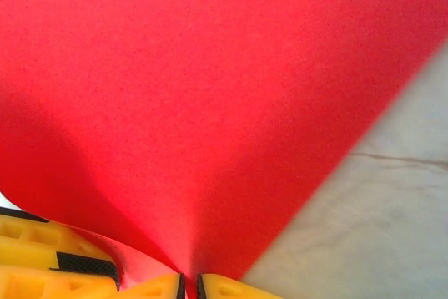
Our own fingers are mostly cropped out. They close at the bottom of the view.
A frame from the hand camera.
The camera is separated from the red sheet @ column 175, row 104 by 7.5 cm.
Depth aside, aligning with the red sheet @ column 175, row 104 needs a move of 0.4 cm left and 5.2 cm up.
